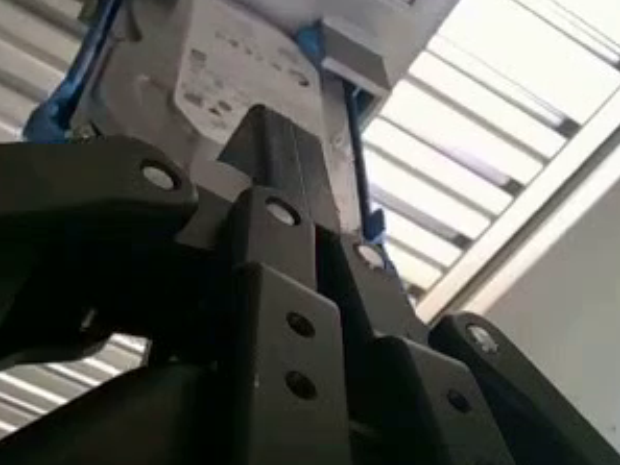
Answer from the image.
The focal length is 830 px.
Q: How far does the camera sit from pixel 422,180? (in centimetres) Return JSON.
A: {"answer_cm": 41.7}
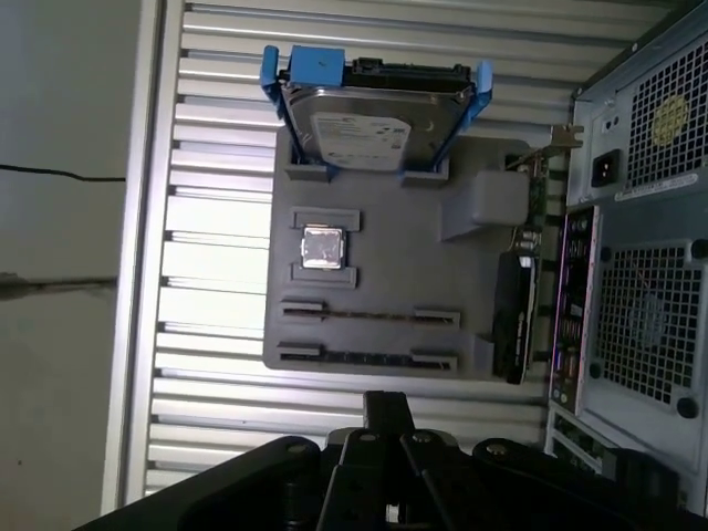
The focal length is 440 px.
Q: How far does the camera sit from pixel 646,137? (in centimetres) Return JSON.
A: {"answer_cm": 29.3}
